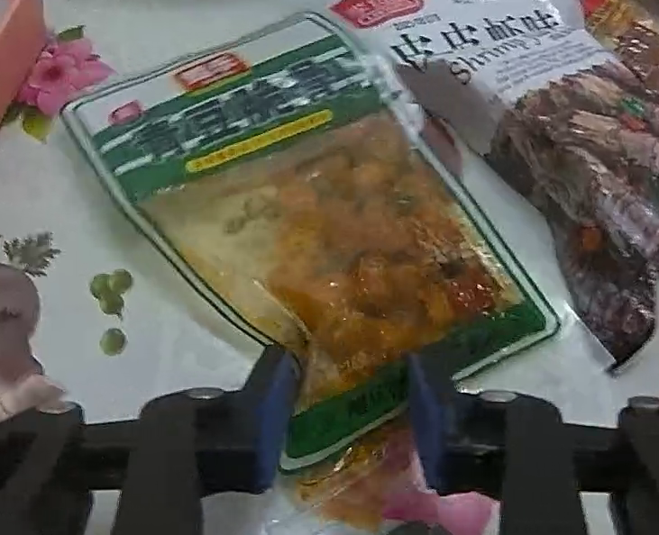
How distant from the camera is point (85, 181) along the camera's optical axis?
19.9cm

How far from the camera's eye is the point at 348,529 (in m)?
0.15

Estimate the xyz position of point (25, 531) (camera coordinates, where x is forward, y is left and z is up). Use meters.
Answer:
(0.064, 0.033, -0.029)

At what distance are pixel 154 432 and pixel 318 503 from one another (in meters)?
0.07

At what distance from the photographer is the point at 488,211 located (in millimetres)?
216

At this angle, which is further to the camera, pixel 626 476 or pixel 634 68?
pixel 634 68

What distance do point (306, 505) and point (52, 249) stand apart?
0.10 m

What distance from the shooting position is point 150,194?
18.8cm

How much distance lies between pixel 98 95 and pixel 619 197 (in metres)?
0.17

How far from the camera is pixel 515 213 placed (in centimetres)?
21.8

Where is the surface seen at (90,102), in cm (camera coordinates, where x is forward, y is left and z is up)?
(21.1, 8.0, 5.4)

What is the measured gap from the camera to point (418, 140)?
0.689 feet

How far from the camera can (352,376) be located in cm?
16.9

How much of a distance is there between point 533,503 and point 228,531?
3.68 inches

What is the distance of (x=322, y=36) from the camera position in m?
0.23

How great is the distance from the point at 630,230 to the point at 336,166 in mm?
92

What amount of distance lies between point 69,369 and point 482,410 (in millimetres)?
108

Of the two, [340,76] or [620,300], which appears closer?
[620,300]

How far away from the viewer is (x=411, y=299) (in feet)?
0.59

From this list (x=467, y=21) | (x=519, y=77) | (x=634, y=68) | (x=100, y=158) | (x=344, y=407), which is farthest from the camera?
(x=634, y=68)

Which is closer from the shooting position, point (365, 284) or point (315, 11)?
point (365, 284)

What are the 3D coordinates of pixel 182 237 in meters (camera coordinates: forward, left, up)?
(0.183, 0.040, 0.008)

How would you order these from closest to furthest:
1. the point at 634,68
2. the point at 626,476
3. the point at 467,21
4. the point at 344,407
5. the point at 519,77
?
the point at 626,476 < the point at 344,407 < the point at 519,77 < the point at 467,21 < the point at 634,68
